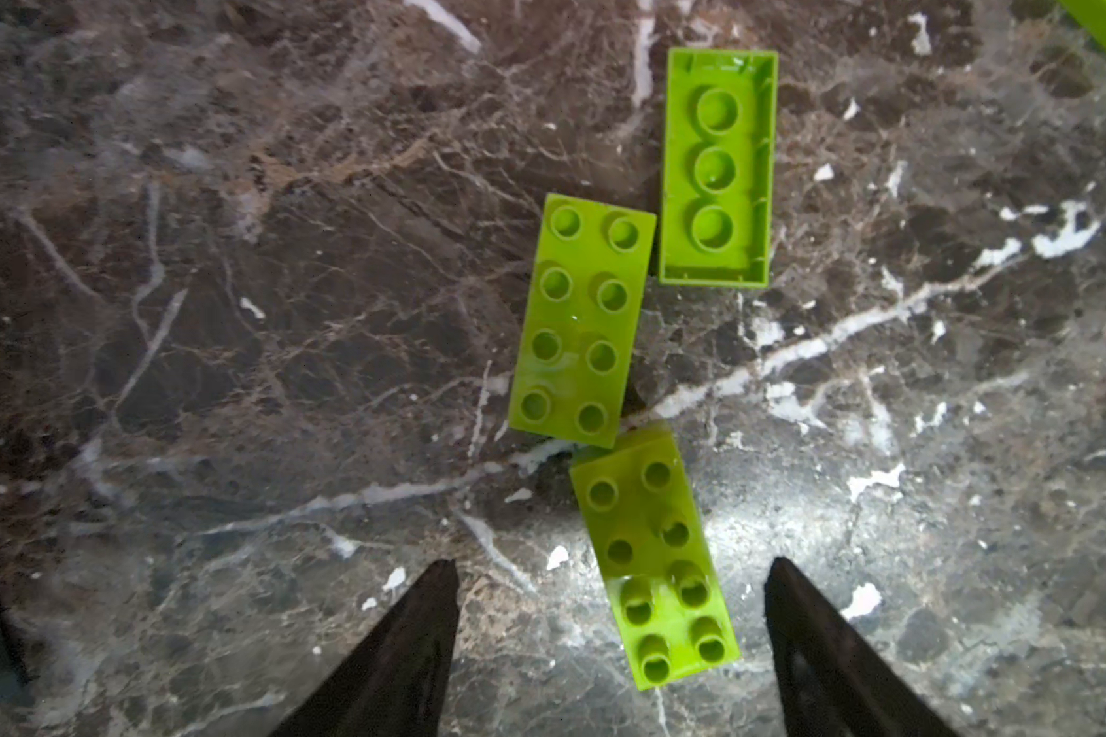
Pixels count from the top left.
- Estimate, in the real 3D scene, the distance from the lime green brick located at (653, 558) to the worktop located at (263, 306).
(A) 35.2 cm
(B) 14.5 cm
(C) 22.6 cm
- B
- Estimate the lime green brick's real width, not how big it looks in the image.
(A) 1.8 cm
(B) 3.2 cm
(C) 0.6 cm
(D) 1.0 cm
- B
